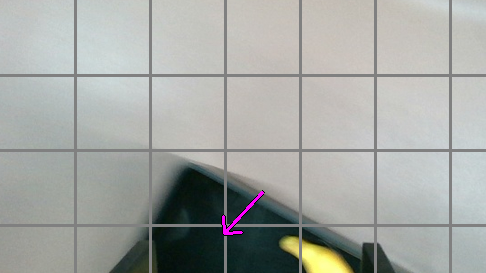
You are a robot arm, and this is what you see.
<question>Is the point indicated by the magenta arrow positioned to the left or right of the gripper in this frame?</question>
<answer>Left.</answer>
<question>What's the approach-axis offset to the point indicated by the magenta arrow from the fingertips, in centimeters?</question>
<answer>22.4 cm.</answer>
